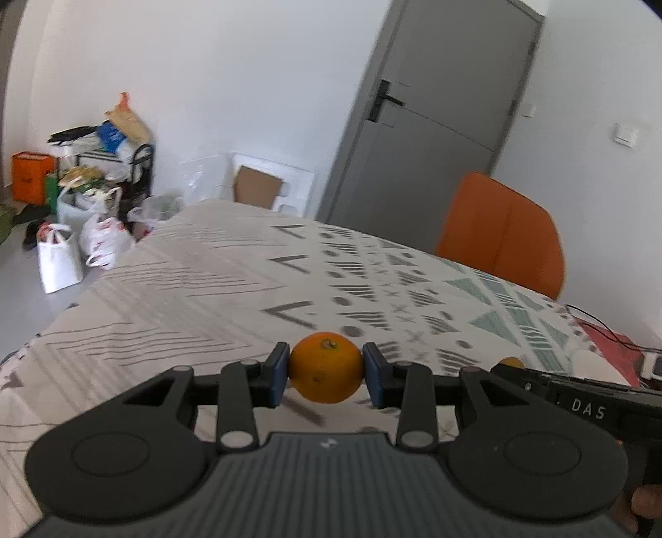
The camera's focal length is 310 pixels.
the surface at column 365, row 53–the surface at column 303, row 176 distance ... 2.4 feet.
the surface at column 145, row 121–the surface at column 383, row 168 distance ... 4.5 feet.
the surface at column 201, row 498–the surface at column 104, row 365 distance ... 0.5 feet.
